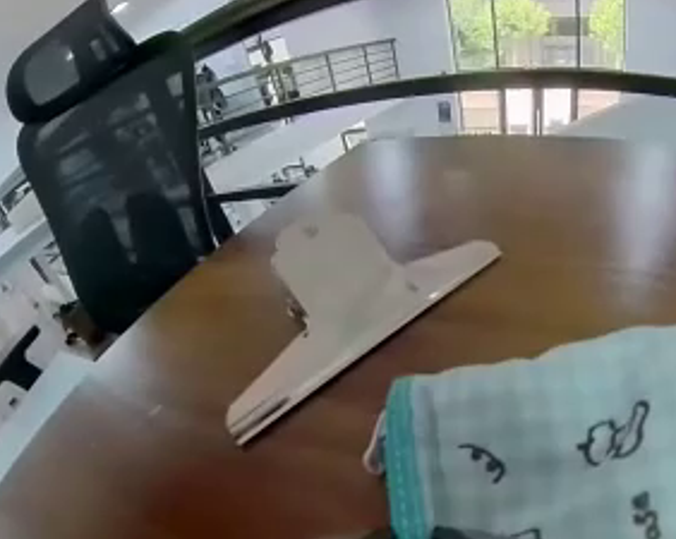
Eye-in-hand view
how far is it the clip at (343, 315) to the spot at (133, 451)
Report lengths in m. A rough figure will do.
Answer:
0.14 m
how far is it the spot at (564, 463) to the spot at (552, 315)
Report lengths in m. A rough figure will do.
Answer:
0.09 m
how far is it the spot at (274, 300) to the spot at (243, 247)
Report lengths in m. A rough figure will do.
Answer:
0.11 m
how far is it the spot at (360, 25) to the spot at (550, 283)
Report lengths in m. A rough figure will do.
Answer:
6.91 m
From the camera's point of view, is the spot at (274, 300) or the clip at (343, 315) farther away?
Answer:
I think the spot at (274, 300).
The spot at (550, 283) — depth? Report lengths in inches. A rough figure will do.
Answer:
It's 7 in away.
